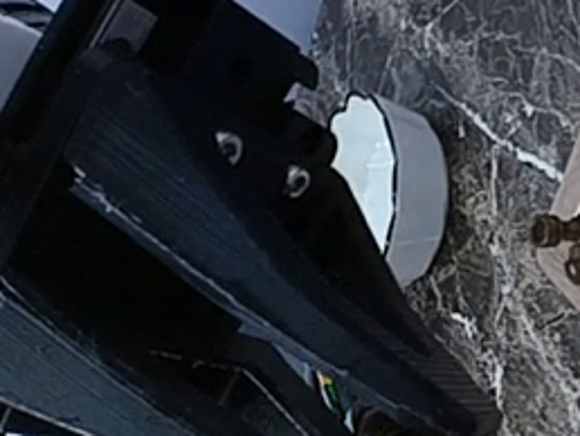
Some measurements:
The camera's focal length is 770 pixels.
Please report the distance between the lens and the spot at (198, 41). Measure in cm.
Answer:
Estimated at 14.7 cm.
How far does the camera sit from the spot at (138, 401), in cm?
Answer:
The depth is 11.9 cm.
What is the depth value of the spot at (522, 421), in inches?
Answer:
The depth is 15.4 in.
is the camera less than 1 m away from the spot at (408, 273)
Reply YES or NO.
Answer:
YES
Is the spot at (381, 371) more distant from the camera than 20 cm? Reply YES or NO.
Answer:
NO
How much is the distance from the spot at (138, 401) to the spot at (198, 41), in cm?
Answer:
Estimated: 6.9 cm.
